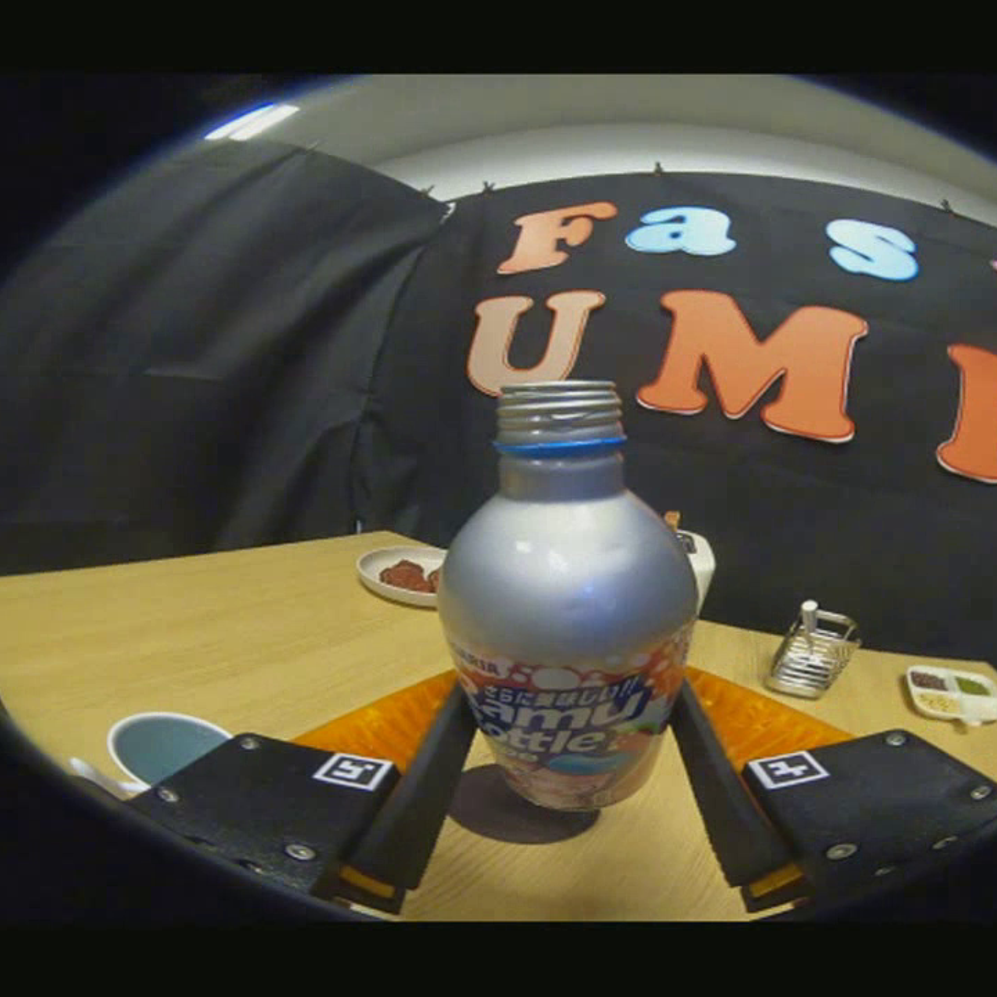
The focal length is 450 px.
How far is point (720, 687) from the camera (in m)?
0.128
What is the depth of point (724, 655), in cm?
52.6
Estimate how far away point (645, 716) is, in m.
0.112
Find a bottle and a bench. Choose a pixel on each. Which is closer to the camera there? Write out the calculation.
Bottle: pixel (567, 609), depth ≈ 9.3 cm
Bench: pixel (218, 623), depth ≈ 36.3 cm
Comparison: 9.3 < 36.3
Closer: bottle
